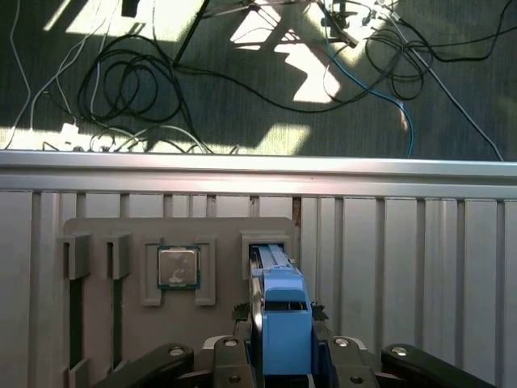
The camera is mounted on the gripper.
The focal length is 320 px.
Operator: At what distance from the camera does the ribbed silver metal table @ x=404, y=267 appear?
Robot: around 30.0 centimetres
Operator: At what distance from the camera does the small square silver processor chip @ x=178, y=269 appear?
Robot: around 27.2 centimetres
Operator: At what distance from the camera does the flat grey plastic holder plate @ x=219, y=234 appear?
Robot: around 28.3 centimetres
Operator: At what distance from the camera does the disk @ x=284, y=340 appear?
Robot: around 12.9 centimetres
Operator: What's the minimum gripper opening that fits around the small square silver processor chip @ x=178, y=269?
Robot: around 3.5 centimetres
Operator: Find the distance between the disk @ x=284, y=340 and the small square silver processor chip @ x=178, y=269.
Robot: around 16.3 centimetres
